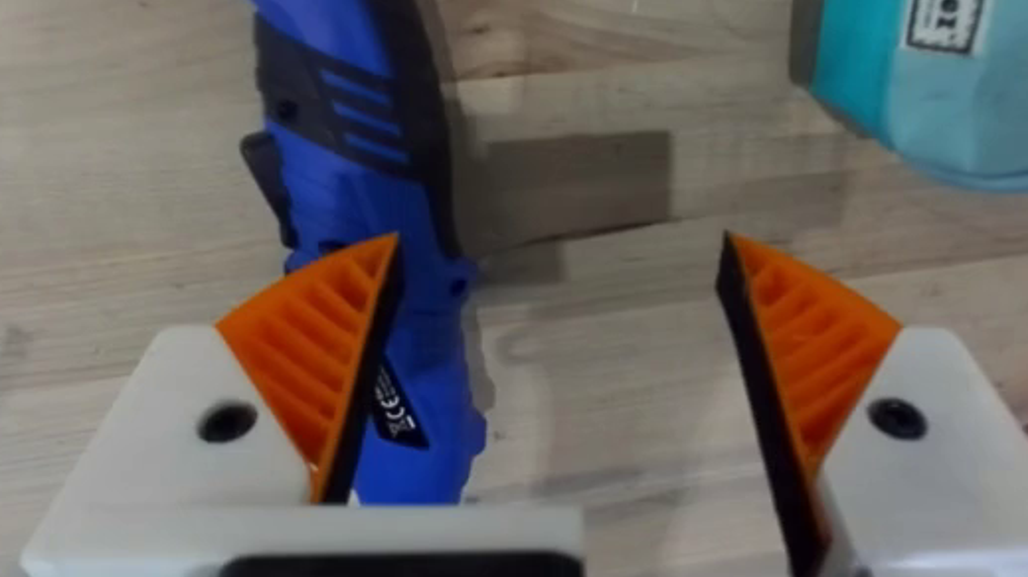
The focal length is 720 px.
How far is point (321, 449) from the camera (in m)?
0.119
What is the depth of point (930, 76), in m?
0.189
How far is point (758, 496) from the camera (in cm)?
33.0
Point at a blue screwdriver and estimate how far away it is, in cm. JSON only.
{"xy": [352, 121], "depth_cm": 18.7}
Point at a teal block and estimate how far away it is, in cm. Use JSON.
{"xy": [995, 22], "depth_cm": 17.9}
